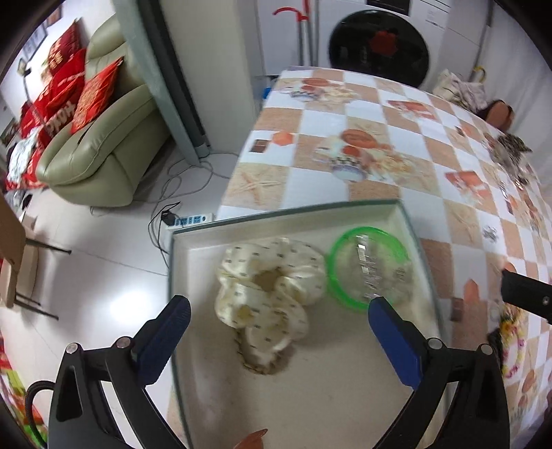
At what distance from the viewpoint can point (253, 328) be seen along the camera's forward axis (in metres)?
0.119

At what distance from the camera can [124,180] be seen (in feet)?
2.191

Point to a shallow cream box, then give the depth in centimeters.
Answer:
[286,215], 17.8 centimeters

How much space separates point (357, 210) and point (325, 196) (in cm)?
4.9

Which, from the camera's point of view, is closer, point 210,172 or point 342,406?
point 342,406

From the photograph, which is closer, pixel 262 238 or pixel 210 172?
pixel 262 238

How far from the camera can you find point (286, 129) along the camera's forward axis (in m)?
0.269

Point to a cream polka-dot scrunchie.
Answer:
(269, 286)

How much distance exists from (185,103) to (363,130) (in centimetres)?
80.2

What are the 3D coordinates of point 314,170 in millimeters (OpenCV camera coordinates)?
(42, -76, 236)

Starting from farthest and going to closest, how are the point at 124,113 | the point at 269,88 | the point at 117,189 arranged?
the point at 269,88, the point at 117,189, the point at 124,113

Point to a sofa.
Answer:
(103, 148)

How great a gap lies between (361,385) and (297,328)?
0.266 feet

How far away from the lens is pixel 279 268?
6.47 inches

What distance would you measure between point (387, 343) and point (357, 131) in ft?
0.906

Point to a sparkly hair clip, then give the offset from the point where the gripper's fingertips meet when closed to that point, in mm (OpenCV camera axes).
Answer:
(367, 267), offset (80, -6, 47)

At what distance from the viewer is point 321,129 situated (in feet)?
0.874

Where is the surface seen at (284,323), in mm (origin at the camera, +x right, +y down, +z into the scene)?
(4, 59, 136)

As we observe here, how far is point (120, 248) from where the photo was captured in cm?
84.8

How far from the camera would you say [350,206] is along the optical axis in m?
0.178

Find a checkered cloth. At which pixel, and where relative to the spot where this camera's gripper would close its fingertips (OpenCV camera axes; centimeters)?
[362, 152], offset (10.9, -14.3, 11.5)

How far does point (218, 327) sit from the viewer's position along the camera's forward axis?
0.543 feet

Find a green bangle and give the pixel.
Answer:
[332, 275]
